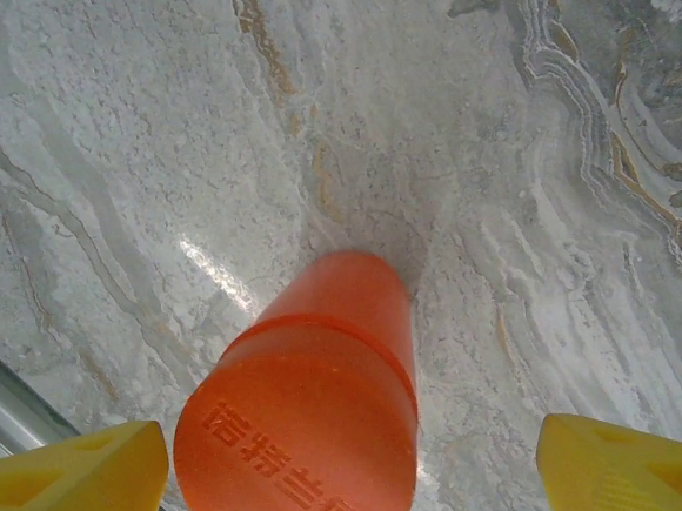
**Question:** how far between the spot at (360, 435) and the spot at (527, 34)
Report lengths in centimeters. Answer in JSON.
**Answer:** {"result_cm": 15.7}

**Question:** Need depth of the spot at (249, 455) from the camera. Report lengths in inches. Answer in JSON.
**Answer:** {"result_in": 3.7}

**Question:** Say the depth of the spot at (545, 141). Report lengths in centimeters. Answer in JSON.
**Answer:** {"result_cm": 17.6}

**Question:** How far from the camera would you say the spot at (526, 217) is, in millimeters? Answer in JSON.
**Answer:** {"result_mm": 182}

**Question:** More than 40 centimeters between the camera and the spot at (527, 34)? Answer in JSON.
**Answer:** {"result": false}

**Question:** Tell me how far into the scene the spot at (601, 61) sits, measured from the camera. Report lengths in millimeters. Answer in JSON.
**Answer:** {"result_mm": 169}

